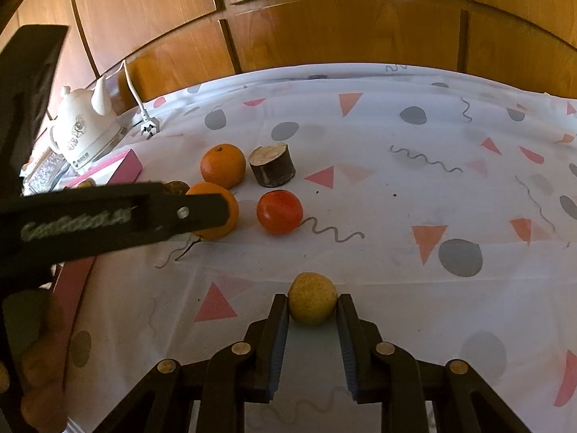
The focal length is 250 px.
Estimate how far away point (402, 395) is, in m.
0.06
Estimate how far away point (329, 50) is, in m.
0.31
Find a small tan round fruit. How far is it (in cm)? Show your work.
Location: (312, 292)
Edge pixels: (312, 272), (312, 325)
Size in pixels = 325 - 272 = 53 px
Actual size ~ 2.5 cm
Depth = focal length * actual size / size in pixels = 250 * 2.5 / 53 = 11.8 cm
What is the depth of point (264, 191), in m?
0.19
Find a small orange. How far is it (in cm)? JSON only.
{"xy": [222, 165], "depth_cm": 18.1}
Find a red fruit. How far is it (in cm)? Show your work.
Location: (280, 211)
Edge pixels: (265, 194), (293, 229)
Size in pixels = sqrt((293 - 265)**2 + (229 - 194)**2) = 45 px
Actual size ~ 2.9 cm
Depth = focal length * actual size / size in pixels = 250 * 2.9 / 45 = 16.1 cm
